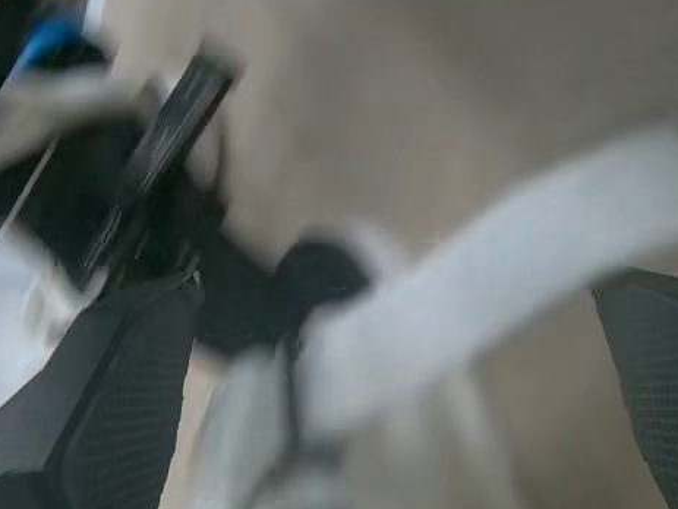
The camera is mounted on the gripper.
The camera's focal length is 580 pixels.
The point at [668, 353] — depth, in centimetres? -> 7.9
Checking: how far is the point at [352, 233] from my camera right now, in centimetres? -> 22.3
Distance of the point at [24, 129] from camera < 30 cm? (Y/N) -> Y
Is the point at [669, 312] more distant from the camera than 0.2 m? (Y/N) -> N
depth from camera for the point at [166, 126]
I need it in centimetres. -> 15.5
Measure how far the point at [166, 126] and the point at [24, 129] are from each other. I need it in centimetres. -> 3.4
